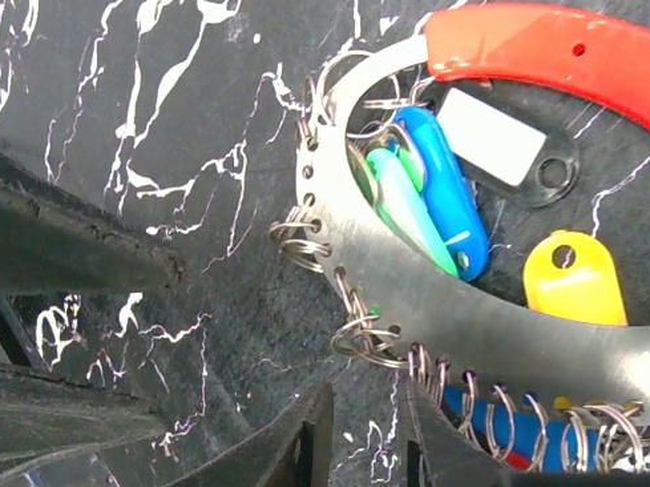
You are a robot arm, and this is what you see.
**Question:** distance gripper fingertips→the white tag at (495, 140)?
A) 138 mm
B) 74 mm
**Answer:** B) 74 mm

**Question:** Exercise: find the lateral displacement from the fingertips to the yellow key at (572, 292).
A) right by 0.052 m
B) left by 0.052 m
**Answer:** A) right by 0.052 m

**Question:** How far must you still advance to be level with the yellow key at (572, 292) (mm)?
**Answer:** 14 mm

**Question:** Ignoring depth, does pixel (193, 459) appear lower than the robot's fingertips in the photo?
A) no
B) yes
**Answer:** B) yes

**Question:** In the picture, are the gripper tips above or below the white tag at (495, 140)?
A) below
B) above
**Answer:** A) below

